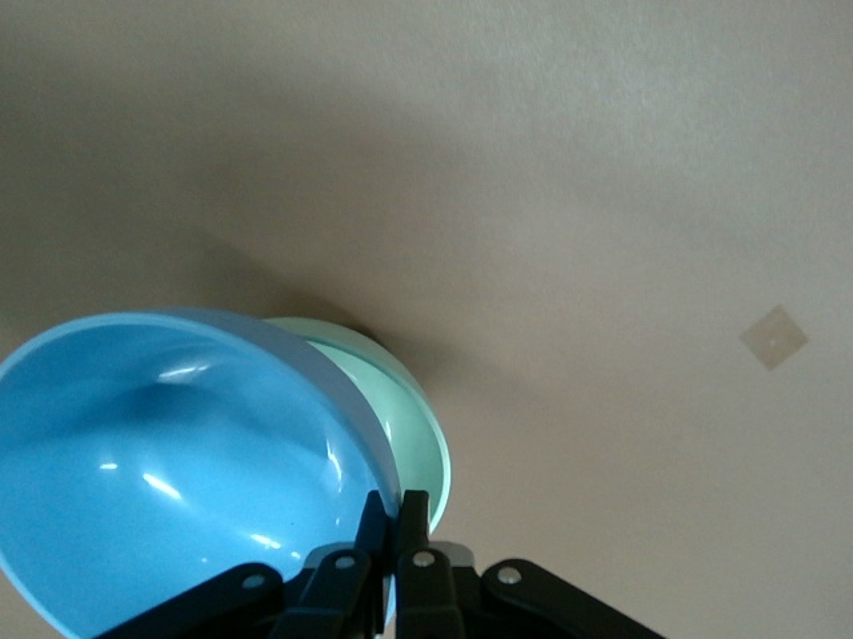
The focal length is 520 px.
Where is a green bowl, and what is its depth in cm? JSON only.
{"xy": [336, 340], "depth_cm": 20.9}
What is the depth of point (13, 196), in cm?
21.8
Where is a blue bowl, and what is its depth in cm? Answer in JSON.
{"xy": [181, 445], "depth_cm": 18.6}
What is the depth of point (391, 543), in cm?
14.2
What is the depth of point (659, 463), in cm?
28.5
